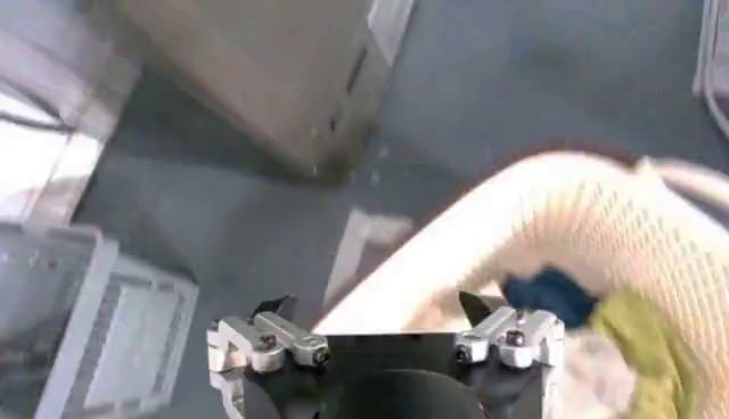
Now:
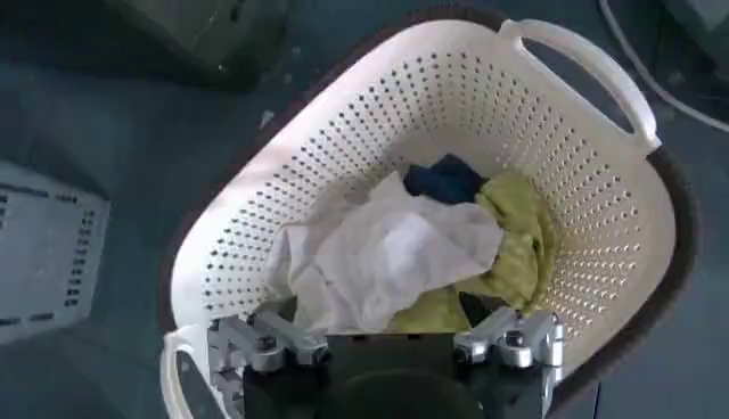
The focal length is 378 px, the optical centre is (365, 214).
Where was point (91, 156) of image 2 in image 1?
[186, 241]
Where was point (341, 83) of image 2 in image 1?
[457, 209]
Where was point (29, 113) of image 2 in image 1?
[137, 199]
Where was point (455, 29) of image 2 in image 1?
[580, 162]
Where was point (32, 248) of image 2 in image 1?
[133, 336]
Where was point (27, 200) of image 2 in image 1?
[136, 290]
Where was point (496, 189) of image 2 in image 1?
[612, 312]
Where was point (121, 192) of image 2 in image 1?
[209, 278]
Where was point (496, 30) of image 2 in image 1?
[631, 168]
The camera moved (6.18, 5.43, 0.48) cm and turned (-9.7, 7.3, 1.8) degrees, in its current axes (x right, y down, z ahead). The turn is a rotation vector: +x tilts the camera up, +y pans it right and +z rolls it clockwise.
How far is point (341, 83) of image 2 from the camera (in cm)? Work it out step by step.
Match in image 1: (457, 209)
Lens distortion: small
Corrected for the turn = (457, 209) rotated by (9.7, -7.3, -1.8) degrees = (407, 143)
Disparity in x = 407 − 341 = 66 px
Pixels from centre = 407 − 365 = 42 px
Depth = (focal length × move right − pixels from centre × move ahead) / disparity = (378 × 6.18 − 42 × 0.48) / 66 = (2336.04 − 20.16) / 66 = 2315.88 / 66 = 35.1 cm
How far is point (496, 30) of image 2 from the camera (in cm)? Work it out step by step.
Match in image 1: (631, 168)
Lens distortion: small
Corrected for the turn = (631, 168) rotated by (9.7, -7.3, -1.8) degrees = (570, 100)
Disparity in x = 570 − 496 = 74 px
Pixels from centre = 570 − 365 = 205 px
Depth = (focal length × move right − pixels from centre × move ahead) / disparity = (378 × 6.18 − 205 × 0.48) / 74 = (2336.04 − 98.4) / 74 = 2237.64 / 74 = 30.2 cm
